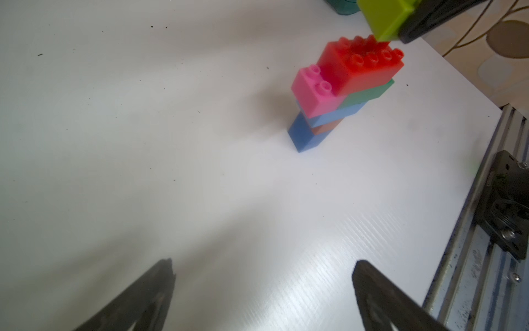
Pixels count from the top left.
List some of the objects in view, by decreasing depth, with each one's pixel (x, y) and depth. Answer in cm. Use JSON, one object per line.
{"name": "dark green object", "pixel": [362, 96], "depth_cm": 16.2}
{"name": "toy brick stack", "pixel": [348, 74], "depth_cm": 13.4}

